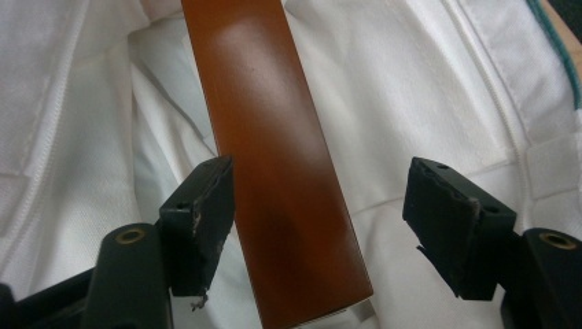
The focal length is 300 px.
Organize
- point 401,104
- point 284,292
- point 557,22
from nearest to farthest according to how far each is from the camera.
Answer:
1. point 284,292
2. point 401,104
3. point 557,22

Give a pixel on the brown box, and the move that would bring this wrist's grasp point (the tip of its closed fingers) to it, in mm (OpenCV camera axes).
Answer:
(275, 165), offset (-16, -6, 20)

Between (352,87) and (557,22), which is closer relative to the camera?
(352,87)

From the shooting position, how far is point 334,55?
0.196 m

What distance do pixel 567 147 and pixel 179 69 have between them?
209 mm

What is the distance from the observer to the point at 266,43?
142 millimetres

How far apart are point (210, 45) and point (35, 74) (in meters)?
0.068

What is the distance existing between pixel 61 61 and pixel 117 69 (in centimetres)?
6.2

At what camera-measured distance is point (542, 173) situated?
0.140 metres

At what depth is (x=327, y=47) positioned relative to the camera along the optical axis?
0.640ft

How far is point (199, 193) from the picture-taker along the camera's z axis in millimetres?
75

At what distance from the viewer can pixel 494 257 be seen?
0.225 feet

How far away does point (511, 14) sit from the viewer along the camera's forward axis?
141mm

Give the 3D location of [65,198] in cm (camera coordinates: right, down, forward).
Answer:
(-10.2, 1.5, 13.4)

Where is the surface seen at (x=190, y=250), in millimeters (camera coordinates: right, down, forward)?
(-24, 20, 71)

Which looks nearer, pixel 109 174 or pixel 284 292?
pixel 284 292

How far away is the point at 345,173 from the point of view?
198mm

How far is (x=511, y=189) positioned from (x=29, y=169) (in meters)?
0.211
